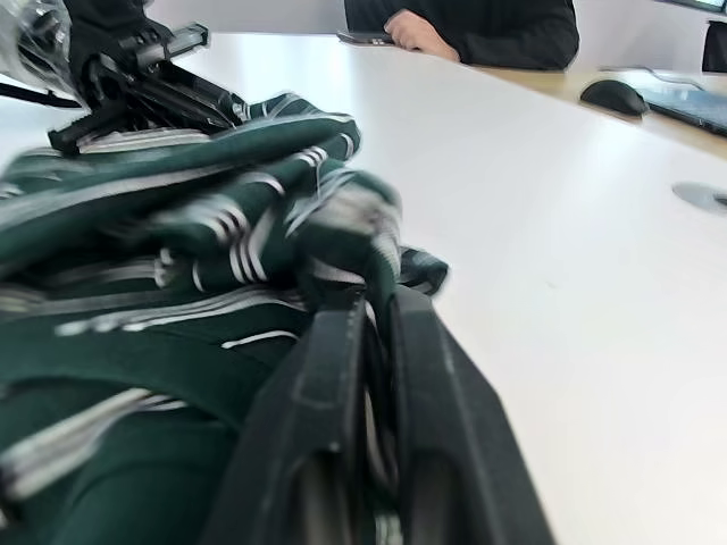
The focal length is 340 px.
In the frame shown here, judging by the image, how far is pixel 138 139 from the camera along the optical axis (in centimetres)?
20.8

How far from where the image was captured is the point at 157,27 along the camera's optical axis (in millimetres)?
205

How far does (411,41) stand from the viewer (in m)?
0.717

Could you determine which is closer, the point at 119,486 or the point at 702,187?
the point at 119,486

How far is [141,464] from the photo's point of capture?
0.297 ft

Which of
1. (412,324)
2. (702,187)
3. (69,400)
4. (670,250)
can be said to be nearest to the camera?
(412,324)

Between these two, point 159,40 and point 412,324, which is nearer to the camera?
point 412,324

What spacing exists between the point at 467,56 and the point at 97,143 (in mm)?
744

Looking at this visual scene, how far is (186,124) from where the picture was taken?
0.210 m

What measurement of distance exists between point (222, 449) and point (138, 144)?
0.195 meters

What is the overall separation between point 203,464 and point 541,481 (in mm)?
93

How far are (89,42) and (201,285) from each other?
18.2cm

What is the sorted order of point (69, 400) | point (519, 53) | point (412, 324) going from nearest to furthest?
point (412, 324), point (69, 400), point (519, 53)

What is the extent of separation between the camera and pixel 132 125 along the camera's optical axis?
213 millimetres

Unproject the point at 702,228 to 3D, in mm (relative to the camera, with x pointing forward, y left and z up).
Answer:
(217, -214, 37)

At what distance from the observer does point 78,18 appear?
188 mm

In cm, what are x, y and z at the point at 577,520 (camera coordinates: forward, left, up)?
(9.1, -5.6, -6.2)

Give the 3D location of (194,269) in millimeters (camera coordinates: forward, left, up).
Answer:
(128, 64, 6)

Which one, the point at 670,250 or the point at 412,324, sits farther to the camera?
the point at 670,250

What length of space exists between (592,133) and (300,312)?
0.380 m

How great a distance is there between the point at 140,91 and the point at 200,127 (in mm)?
37

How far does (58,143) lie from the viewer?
19.5 cm

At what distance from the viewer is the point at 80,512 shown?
83mm
